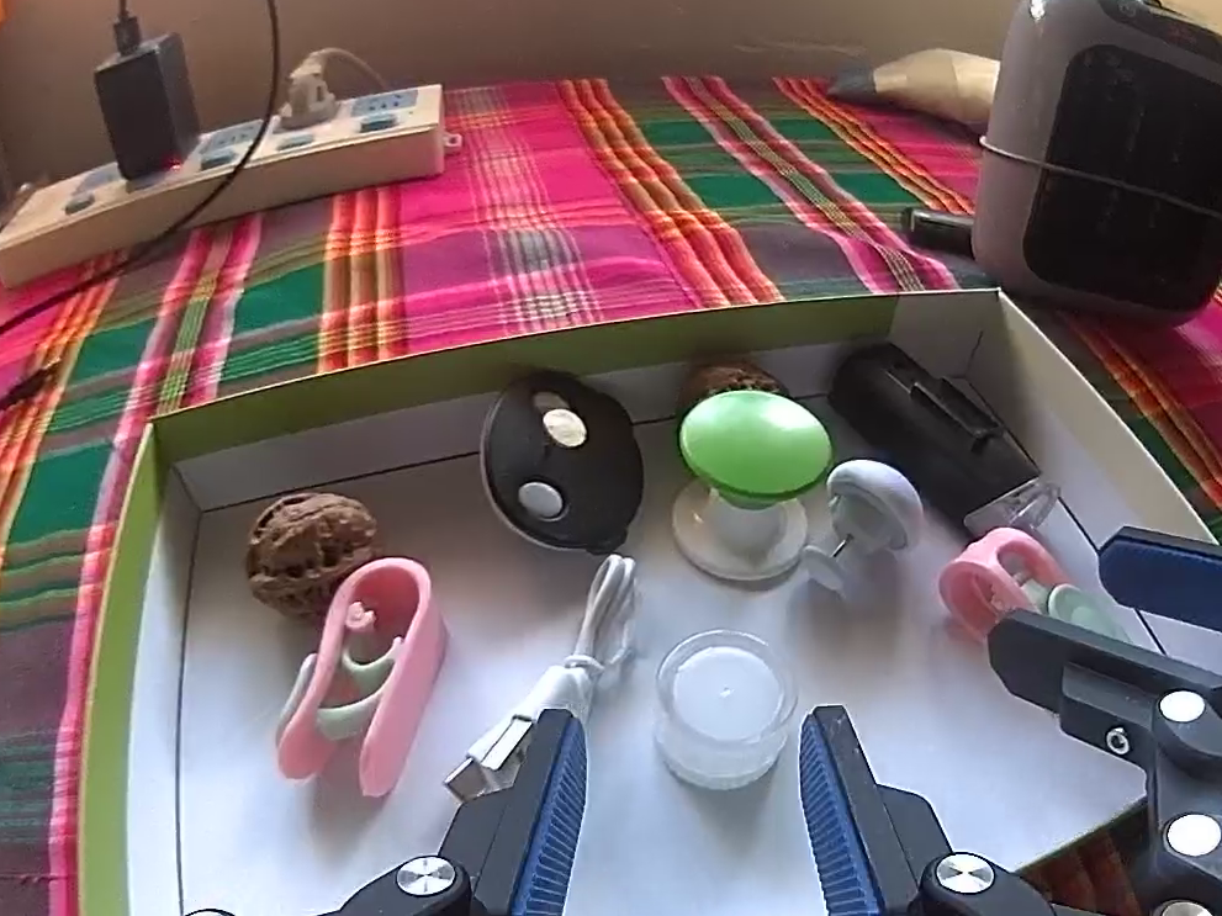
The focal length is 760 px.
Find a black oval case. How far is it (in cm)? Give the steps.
Position in the image: (562, 458)
Edge pixels: (484, 436), (643, 489)
Apparent size = √((643 - 484)² + (489 - 436)²) = 168 px
Physical size ≈ 3.9 cm
Distance = focal length × physical size / apparent size = 760 × 3.9 / 168 = 17.6 cm
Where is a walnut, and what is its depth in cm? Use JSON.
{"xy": [308, 540], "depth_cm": 14.3}
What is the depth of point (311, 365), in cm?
21.7
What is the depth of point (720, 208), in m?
0.301
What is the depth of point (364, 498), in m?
0.183
